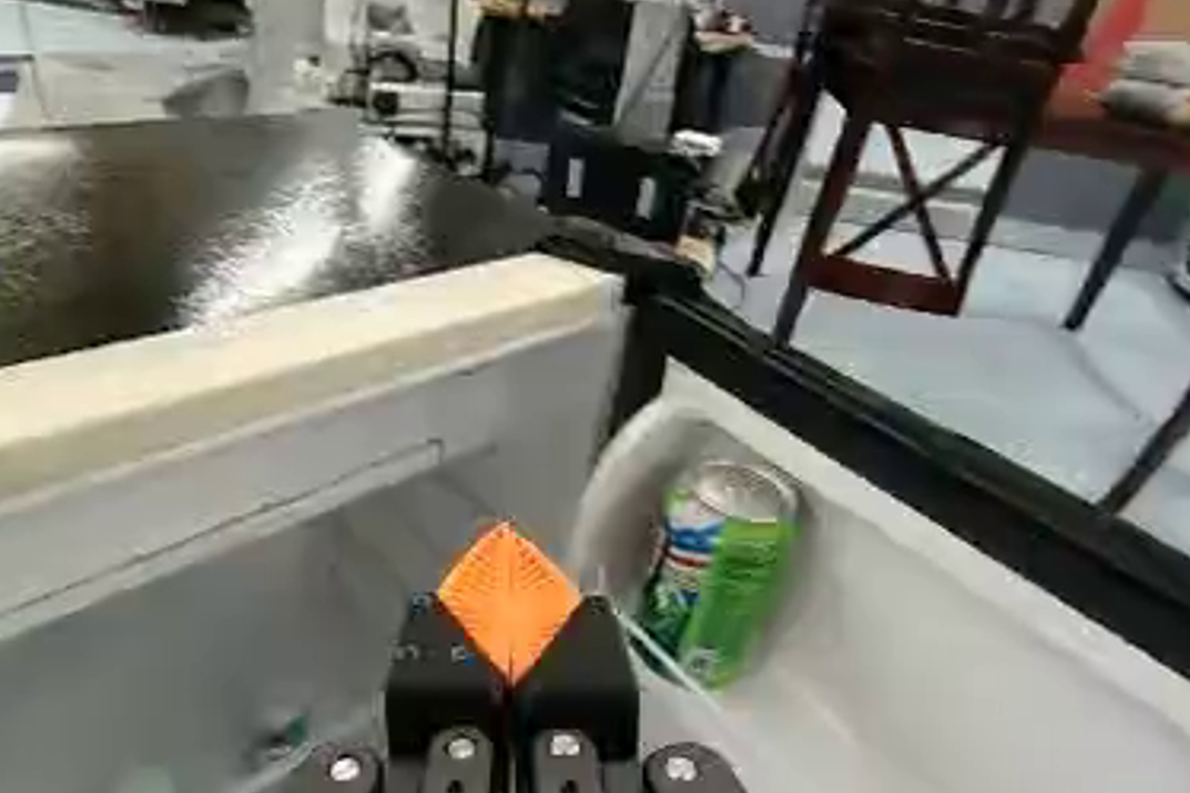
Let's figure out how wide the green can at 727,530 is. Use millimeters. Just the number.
58
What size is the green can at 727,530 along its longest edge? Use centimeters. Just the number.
11.4
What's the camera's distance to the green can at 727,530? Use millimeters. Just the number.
357
